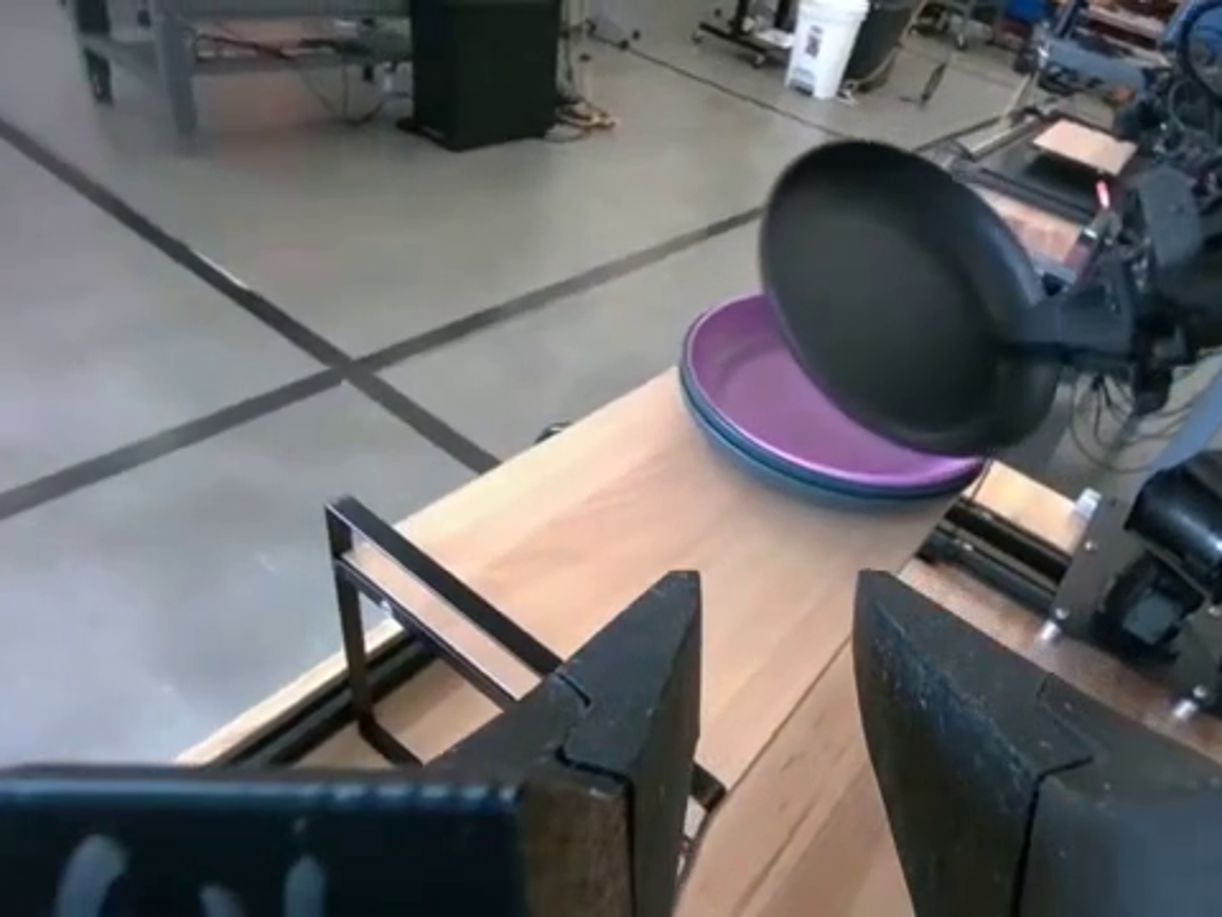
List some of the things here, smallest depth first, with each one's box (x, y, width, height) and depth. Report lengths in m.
blue plate: [682, 385, 268, 127]; 0.446 m
blue plate: [680, 369, 293, 135]; 0.453 m
black metal rack: [214, 497, 512, 316]; 0.455 m
purple plate: [682, 293, 298, 201]; 0.528 m
gray metal workbench: [64, 0, 343, 138]; 2.860 m
black box: [402, 0, 161, 150]; 3.503 m

